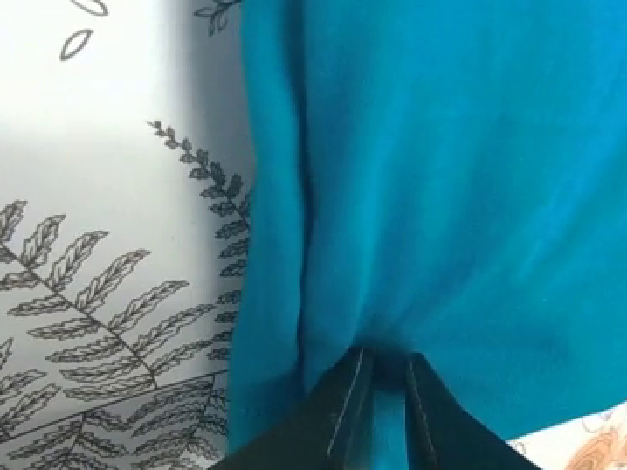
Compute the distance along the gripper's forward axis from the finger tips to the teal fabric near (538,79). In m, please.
0.026 m
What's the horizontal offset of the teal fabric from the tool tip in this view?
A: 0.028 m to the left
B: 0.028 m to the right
B
